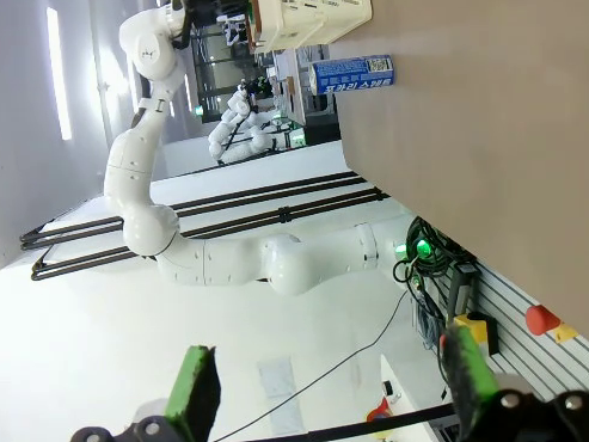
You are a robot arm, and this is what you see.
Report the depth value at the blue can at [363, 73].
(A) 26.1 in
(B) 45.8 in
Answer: (A)
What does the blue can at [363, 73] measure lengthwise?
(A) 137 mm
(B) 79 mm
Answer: (A)
